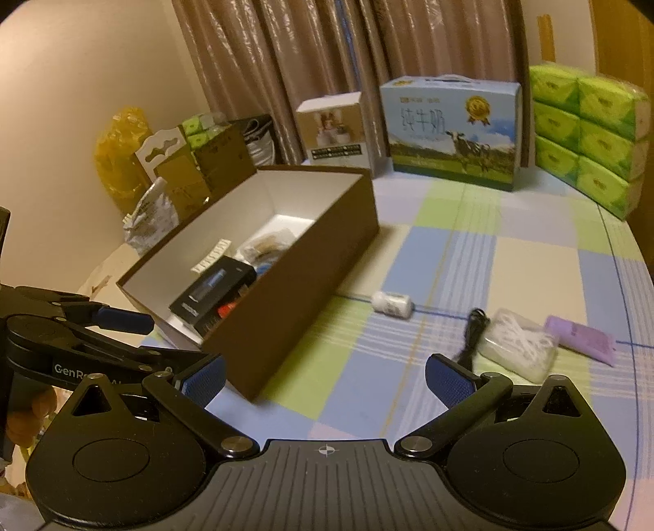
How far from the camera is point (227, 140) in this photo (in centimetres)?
125.0

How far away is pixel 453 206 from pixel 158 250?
508mm

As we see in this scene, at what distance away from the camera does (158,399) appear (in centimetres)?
7.1

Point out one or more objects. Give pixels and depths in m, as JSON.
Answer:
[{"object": "brown box", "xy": [286, 285], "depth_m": 0.336}, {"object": "white bottle", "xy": [391, 304], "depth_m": 0.369}]

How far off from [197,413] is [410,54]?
153.9 cm

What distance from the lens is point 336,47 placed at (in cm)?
117.8

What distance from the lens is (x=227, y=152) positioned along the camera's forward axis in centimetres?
125.6

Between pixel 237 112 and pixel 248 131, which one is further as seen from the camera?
pixel 237 112

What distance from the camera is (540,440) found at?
49 millimetres

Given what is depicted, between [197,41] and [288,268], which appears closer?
[288,268]

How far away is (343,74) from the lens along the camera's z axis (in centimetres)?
128.4

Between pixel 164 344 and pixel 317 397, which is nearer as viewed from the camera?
pixel 317 397

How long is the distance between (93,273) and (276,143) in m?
1.28

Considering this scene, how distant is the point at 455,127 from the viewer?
0.49 m

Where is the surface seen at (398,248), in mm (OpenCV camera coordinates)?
(113, -55, 468)

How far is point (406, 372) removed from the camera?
319 millimetres

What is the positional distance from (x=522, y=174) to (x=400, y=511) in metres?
0.71

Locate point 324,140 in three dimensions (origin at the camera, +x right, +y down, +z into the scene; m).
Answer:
(-0.002, -0.297, 0.592)
